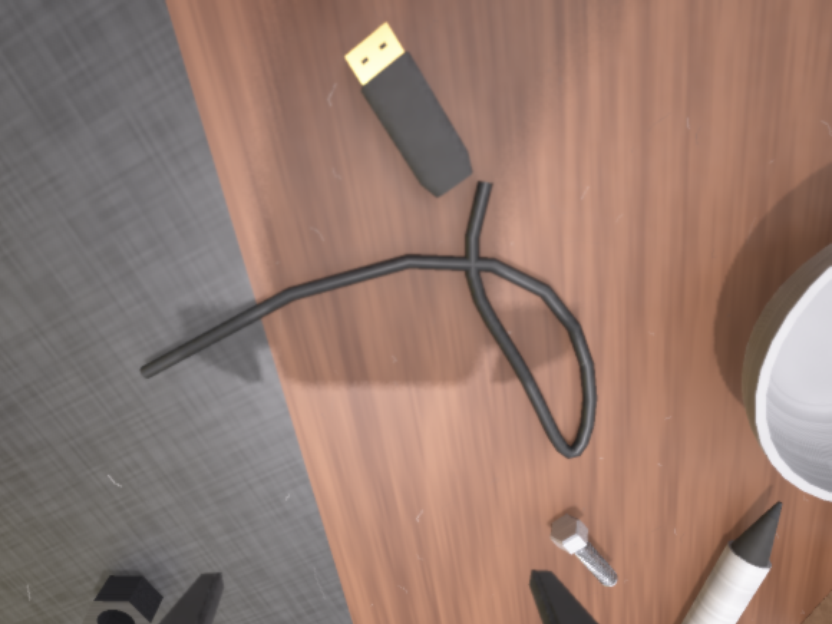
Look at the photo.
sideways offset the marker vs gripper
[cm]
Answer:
right 14.4
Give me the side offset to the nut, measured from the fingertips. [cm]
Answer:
left 10.5
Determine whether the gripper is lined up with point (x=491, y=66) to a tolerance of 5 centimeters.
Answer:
No.
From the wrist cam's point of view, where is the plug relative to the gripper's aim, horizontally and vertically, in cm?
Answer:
right 1.0 and up 10.9
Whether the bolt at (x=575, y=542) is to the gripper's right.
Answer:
Yes.
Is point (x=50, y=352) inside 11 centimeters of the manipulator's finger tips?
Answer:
No.
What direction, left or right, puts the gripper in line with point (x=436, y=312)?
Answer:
right
